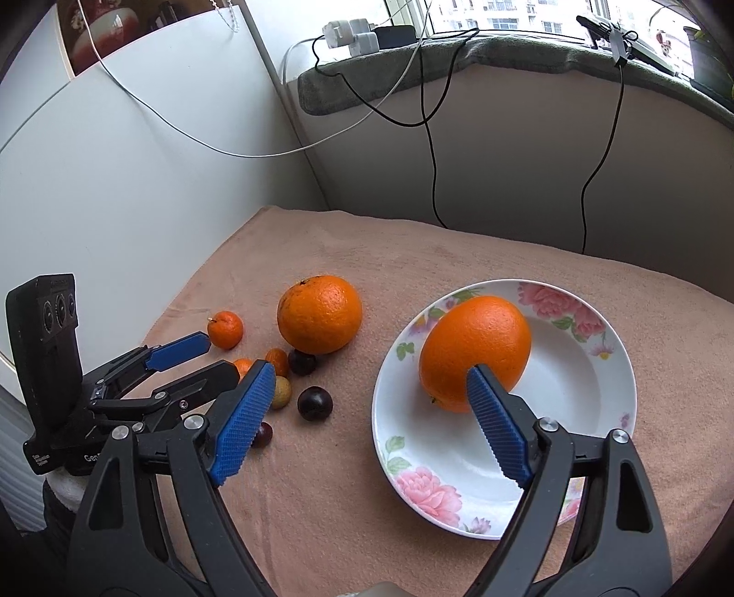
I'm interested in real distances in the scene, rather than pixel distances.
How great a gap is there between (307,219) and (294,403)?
10.31 inches

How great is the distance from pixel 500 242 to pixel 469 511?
0.24m

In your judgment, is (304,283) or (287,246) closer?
(304,283)

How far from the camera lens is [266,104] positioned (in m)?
0.40

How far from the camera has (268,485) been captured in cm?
17.0

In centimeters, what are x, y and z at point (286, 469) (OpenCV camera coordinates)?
(-6.3, 13.6, 17.7)

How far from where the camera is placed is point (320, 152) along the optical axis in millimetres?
482

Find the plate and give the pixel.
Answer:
[610, 381]

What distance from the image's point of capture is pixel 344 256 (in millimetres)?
311

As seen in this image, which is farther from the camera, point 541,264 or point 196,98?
point 196,98

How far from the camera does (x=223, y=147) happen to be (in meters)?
0.36

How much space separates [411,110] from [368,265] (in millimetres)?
232

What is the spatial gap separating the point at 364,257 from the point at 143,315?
1.079 ft

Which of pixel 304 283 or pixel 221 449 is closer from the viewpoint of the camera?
pixel 221 449

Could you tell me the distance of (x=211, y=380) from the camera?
131 mm

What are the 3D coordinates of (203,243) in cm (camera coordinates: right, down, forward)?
(-25.7, -7.3, 38.2)

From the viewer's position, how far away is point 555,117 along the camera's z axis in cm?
23.1

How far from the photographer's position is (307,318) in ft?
0.67
